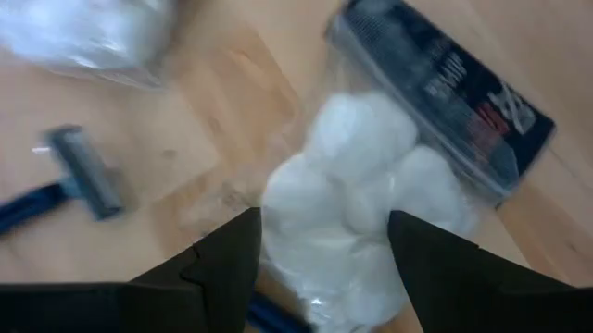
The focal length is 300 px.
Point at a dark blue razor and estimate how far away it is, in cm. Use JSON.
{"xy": [69, 179], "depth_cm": 12.2}
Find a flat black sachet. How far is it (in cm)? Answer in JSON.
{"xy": [445, 88], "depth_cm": 11.4}
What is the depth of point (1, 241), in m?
0.126
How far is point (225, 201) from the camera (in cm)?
12.6
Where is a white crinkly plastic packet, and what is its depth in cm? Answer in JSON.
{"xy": [356, 200], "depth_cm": 11.2}
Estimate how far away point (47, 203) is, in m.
0.125
